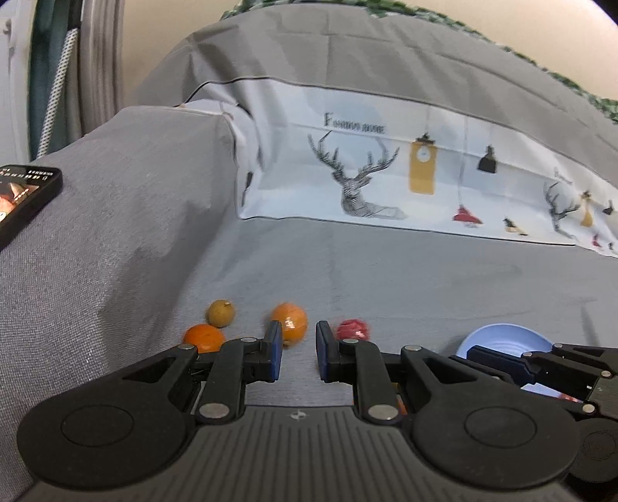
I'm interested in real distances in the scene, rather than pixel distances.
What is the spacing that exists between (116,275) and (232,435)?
12.6cm

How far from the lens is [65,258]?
0.118m

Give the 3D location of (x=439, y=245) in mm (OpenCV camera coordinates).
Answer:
(237, -23, 455)

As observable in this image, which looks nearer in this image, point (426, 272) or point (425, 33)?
point (426, 272)

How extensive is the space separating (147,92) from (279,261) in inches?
21.05

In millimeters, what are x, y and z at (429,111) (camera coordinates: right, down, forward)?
(272, -313, 513)

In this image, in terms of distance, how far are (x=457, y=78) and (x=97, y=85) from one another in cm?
91.9

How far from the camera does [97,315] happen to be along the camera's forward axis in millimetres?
115

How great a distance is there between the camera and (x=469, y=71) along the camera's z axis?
466mm

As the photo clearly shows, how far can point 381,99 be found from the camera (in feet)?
1.680

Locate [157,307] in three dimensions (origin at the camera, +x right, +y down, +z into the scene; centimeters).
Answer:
(-10.8, 3.6, 19.4)

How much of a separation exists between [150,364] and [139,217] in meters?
0.127

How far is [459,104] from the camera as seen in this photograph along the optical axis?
499mm

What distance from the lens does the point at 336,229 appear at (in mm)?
462

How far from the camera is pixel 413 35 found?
1.479ft

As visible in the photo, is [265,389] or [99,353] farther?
[265,389]

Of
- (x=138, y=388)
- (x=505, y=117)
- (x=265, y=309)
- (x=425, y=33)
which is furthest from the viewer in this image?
(x=505, y=117)

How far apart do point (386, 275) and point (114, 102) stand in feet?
2.926

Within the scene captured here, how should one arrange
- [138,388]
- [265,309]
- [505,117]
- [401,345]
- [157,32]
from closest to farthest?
[138,388] → [401,345] → [265,309] → [505,117] → [157,32]

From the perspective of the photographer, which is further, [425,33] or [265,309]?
[425,33]

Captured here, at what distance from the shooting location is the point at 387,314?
1.045 feet

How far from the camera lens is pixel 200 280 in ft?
1.025

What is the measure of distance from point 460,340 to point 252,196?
41.8cm
